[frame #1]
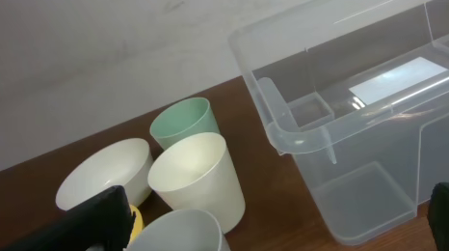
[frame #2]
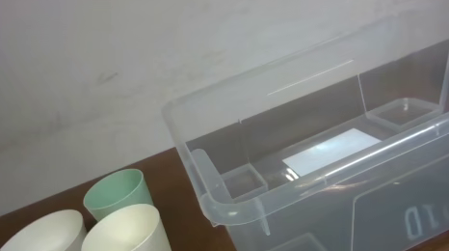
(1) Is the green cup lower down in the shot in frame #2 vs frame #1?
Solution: Yes
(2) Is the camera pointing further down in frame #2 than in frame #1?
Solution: No
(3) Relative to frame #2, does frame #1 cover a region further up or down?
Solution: Down
